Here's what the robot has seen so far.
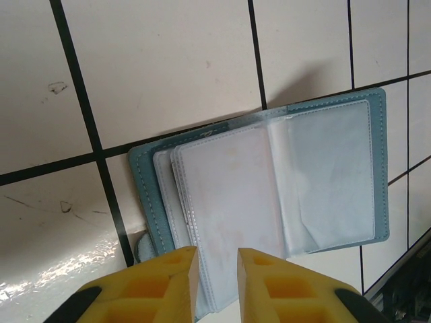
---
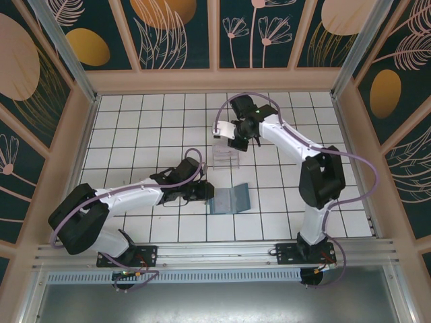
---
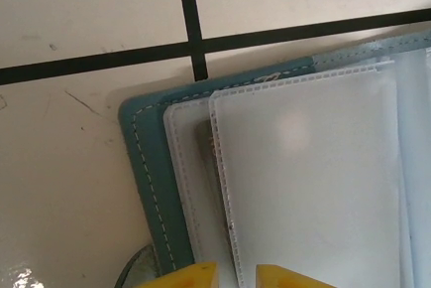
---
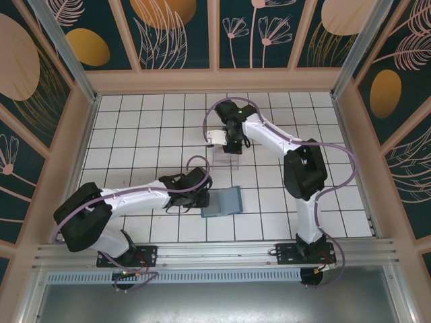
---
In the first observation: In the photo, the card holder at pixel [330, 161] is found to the right of the gripper.
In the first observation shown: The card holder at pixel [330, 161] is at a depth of 163 millimetres.
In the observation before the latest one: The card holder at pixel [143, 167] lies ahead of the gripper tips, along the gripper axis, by 25 millimetres.
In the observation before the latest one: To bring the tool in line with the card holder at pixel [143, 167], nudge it left.
